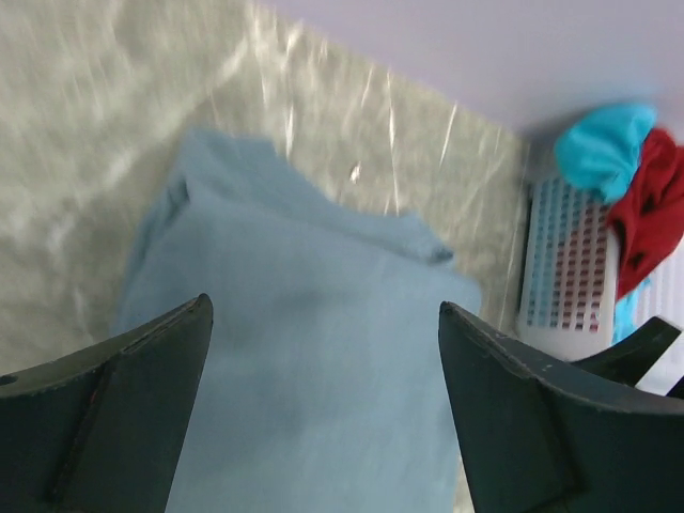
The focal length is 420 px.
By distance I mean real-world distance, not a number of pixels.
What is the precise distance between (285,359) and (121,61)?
0.609ft

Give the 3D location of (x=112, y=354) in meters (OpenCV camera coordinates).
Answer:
(-0.050, 0.021, 0.092)

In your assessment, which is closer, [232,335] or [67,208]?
[67,208]

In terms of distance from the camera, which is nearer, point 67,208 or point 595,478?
point 595,478

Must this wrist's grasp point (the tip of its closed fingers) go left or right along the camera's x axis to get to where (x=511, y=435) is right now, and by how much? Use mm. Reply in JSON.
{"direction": "right", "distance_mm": 41}

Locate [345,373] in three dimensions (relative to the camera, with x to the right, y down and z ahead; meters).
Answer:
(0.004, 0.079, 0.288)

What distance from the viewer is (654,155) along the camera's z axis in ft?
1.281

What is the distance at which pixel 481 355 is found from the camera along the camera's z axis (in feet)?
0.338

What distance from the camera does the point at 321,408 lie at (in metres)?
0.274

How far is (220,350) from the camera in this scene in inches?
9.20

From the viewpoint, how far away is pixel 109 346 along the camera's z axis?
97 millimetres

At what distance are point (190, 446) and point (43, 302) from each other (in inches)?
4.02

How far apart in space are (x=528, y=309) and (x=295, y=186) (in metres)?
0.306

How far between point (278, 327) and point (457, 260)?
207 mm

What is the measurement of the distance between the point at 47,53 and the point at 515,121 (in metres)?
0.406

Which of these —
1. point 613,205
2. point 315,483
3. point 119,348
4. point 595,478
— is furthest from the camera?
point 613,205

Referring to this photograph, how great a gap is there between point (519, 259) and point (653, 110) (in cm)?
18.7

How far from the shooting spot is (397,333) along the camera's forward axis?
12.66 inches

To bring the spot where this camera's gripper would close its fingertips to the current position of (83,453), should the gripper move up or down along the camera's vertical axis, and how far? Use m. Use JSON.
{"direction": "down", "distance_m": 0.018}

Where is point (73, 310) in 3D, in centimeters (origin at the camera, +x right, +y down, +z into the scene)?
(-12.6, 2.4, 19.5)

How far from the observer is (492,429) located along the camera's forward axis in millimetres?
96

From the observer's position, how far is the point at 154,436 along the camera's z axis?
10.5 cm

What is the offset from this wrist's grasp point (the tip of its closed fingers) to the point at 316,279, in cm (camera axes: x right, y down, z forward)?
(-1.0, -0.4, 12.6)

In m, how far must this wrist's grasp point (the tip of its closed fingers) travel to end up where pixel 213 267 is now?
0.107

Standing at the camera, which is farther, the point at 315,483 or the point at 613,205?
the point at 613,205

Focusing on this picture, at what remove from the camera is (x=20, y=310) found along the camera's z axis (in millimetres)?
182

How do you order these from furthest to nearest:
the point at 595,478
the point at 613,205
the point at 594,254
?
the point at 594,254, the point at 613,205, the point at 595,478
